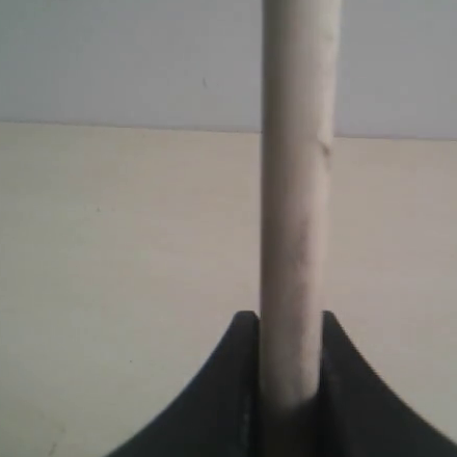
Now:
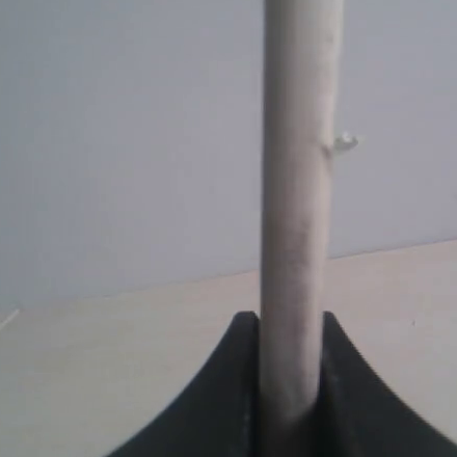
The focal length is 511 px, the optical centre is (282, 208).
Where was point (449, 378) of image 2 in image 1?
[102, 275]
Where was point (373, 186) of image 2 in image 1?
[117, 48]
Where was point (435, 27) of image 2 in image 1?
out of view
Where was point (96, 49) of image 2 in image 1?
out of view
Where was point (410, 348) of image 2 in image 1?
[85, 238]
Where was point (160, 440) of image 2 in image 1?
on the gripper
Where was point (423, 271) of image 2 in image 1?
[152, 158]
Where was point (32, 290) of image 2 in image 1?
out of view
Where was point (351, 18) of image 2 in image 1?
out of view
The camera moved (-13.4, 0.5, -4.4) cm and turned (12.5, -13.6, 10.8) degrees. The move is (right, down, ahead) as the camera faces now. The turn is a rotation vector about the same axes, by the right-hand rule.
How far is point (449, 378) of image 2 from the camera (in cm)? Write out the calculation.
Same point in image 1: (102, 275)
Lens distortion: small
Corrected for the turn = (102, 275) rotated by (-12.5, 13.6, -10.8) degrees = (249, 409)
Shift in x = 249 - 449 = -200 px
Pixels from centre = 249 - 282 = -33 px
Depth = (focal length · move right - pixels from centre · move ahead) / shift = (511 · (-13.4) - (-33) · (-4.4)) / (-200) = (-6847.4 - 145.2) / (-200) = -6992.6 / (-200) = 35.0 cm
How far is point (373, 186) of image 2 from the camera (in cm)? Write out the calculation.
Same point in image 1: (117, 48)
Lens distortion: small
Corrected for the turn = (117, 48) rotated by (-12.5, 13.6, -10.8) degrees = (232, 189)
Shift in x = 232 - 373 = -141 px
Pixels from centre = 232 - 282 = -50 px
Depth = (focal length · move right - pixels from centre · move ahead) / shift = (511 · (-13.4) - (-50) · (-4.4)) / (-141) = (-6847.4 - 220) / (-141) = -7067.4 / (-141) = 50.1 cm
